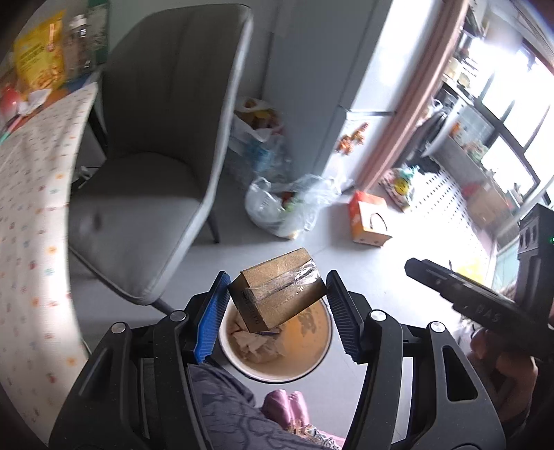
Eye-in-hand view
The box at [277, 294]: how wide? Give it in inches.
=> around 1.2 in
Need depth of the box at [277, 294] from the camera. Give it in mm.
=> around 95 mm
